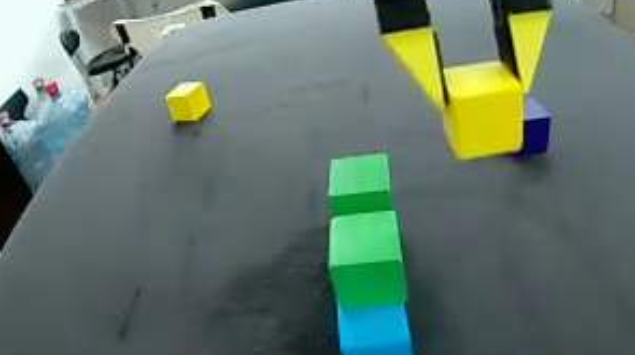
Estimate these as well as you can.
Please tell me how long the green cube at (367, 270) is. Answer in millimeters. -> Probably 42 mm.
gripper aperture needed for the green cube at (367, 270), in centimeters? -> About 2.9 cm across.
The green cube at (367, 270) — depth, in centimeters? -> Close to 18.5 cm.
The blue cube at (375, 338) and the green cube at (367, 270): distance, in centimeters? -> Approximately 3.1 cm.
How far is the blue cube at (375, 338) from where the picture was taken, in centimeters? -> I'd estimate 19.0 cm.
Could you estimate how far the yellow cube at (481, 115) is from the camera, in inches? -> Depth: 7.1 in.
